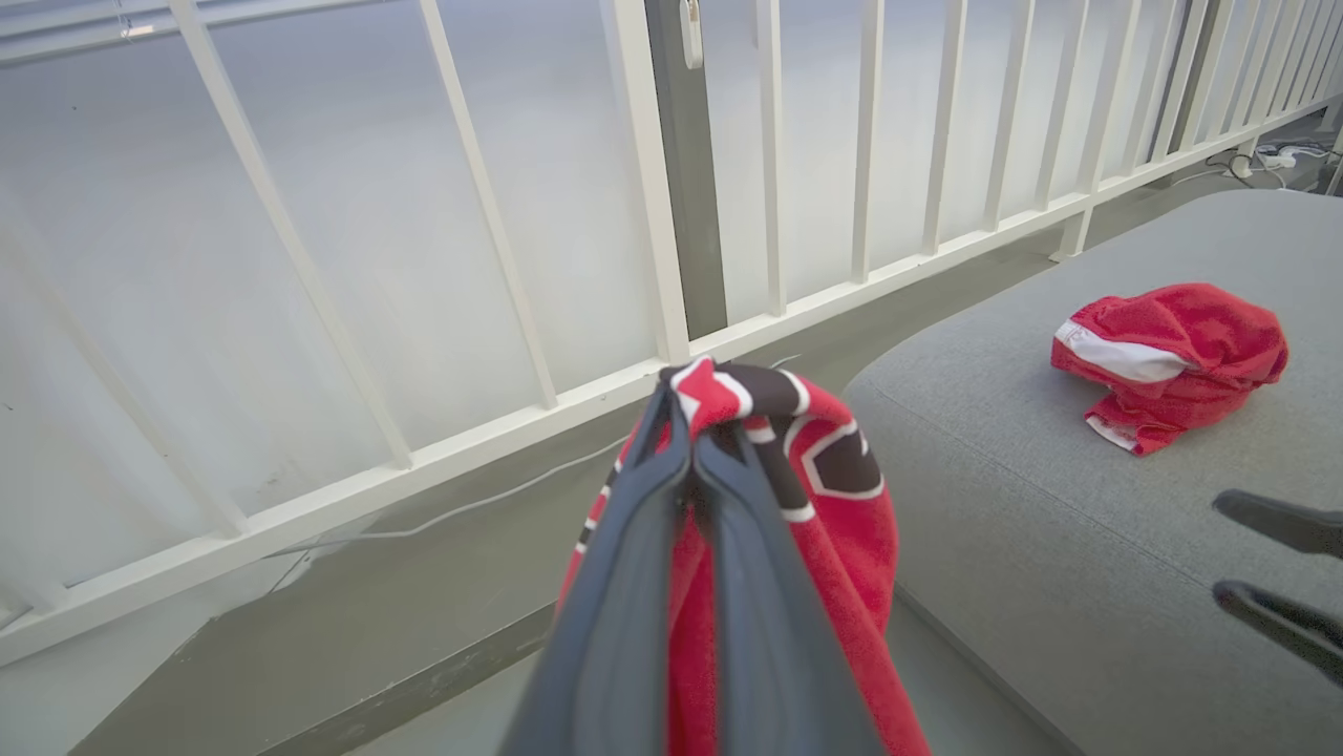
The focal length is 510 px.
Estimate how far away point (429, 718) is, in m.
0.641
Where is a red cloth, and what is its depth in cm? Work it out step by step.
Location: (1181, 344)
Edges: (1142, 295), (1205, 426)
Span in pixels = √((1205 - 1142)² + (426 - 295)²) = 145 px
Actual span ≈ 12.1 cm
Distance from the camera = focal length × actual span / span in pixels = 510 × 12.1 / 145 = 42.6 cm
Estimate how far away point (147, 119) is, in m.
0.583
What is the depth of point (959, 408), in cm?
51.7
